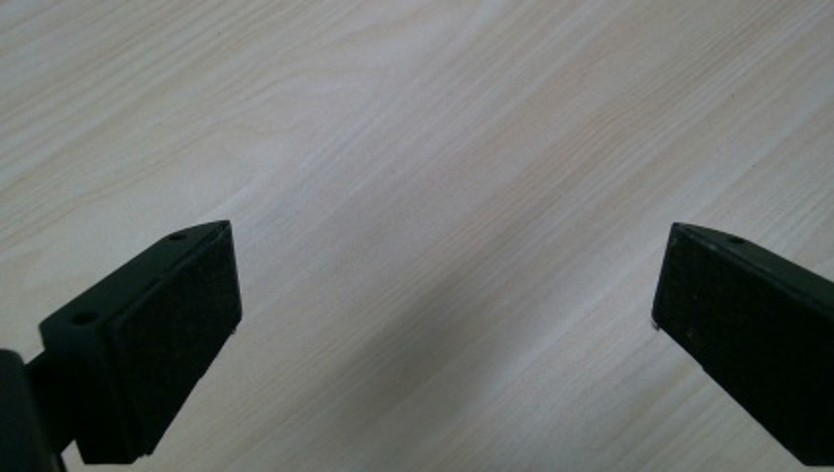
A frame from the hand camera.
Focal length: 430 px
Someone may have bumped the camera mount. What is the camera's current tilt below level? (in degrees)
~80°.

